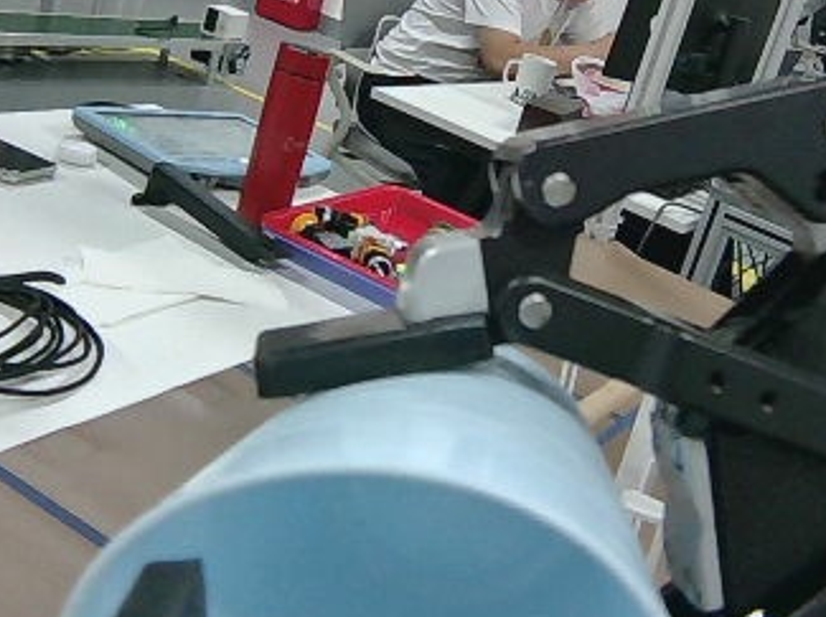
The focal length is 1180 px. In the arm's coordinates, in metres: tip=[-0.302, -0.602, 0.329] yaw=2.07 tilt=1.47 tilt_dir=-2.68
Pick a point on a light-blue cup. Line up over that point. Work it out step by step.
Light-blue cup: pixel (430, 590)
Going straight down, the gripper lands at: (565, 584)
Offset right in the picture ≈ -0.019 m
Offset up in the picture ≈ -0.007 m
Picture right, in the arm's axes = (cos(yaw), sin(yaw)) = (cos(2.07), sin(2.07)) = (-0.479, 0.878)
Picture up, in the arm's axes = (-sin(yaw), cos(yaw)) = (-0.878, -0.479)
Move = offset right × picture right + offset up × picture up = -0.019 × (-0.479, 0.878) + (-0.007) × (-0.878, -0.479) = (0.015, -0.013) m
Target = tip + move = (-0.302, -0.602) + (0.015, -0.013) = (-0.287, -0.615) m
Length of the move = √(0.015² + (-0.013)²) = 0.01985 m
Lined up already (within 0.02 m)? 0.01985 < 0.02, so yes
